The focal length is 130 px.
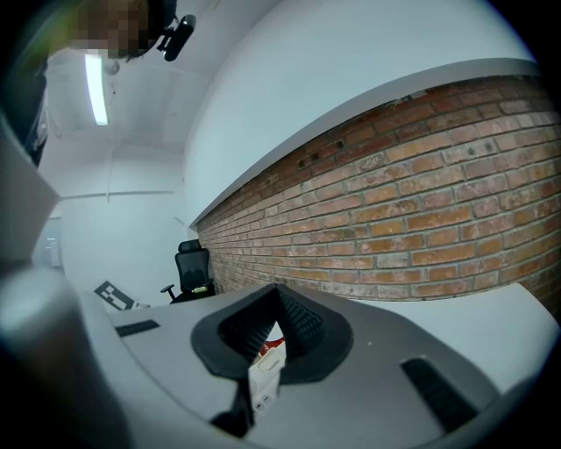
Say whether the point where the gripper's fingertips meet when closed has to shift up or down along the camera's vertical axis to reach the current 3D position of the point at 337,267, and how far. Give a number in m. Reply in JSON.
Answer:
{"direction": "down", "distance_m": 0.131}

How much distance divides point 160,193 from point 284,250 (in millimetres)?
2631

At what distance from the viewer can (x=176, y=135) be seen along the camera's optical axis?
1.857m

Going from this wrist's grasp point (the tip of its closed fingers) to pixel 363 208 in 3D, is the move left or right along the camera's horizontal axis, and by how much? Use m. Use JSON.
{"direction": "right", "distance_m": 0.302}

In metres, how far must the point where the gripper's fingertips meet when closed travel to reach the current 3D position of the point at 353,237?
0.451

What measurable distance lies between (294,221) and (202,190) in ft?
3.651

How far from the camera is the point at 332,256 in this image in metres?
0.524

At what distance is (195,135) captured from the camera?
1.499 metres

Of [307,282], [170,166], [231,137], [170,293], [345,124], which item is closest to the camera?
[345,124]

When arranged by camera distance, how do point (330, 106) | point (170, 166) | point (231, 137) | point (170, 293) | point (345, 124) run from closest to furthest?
point (330, 106), point (345, 124), point (231, 137), point (170, 293), point (170, 166)

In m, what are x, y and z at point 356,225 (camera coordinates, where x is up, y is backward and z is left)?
(-0.012, -0.450, -0.279)

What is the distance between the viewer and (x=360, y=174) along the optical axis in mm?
419

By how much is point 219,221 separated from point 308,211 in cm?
107.0

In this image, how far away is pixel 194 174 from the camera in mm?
1527

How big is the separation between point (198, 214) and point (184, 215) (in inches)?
42.84

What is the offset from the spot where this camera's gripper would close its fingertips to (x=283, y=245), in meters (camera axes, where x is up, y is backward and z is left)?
(-0.074, -0.606, -0.023)

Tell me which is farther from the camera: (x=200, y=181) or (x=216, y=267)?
(x=216, y=267)

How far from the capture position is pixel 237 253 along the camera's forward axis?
1.095 metres

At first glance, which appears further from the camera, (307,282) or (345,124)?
(307,282)

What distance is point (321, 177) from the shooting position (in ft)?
1.737

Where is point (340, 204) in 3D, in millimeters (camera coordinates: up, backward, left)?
(69, -484, -232)

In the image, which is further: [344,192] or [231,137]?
[231,137]

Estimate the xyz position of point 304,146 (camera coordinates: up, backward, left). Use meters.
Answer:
(0.357, -0.563, -0.112)

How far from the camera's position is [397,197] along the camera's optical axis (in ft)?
1.127

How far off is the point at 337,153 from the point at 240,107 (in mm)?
698

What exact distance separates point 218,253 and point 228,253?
0.293 meters

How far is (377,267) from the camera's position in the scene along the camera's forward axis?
1.316 feet
